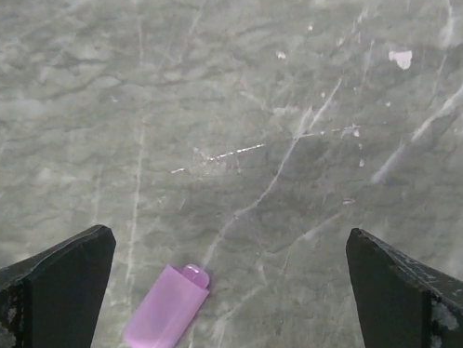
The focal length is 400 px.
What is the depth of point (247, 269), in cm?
19.5
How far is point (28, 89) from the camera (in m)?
0.242
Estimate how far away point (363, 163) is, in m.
0.200
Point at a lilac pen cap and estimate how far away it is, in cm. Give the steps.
Position in the image: (164, 314)
Edge pixels: (146, 296), (188, 324)
Apparent span = sqrt((188 - 146)**2 + (324 - 296)**2) = 50 px
Actual span ~ 2.3 cm
Depth = focal length * actual span / apparent span = 400 * 2.3 / 50 = 18.4 cm
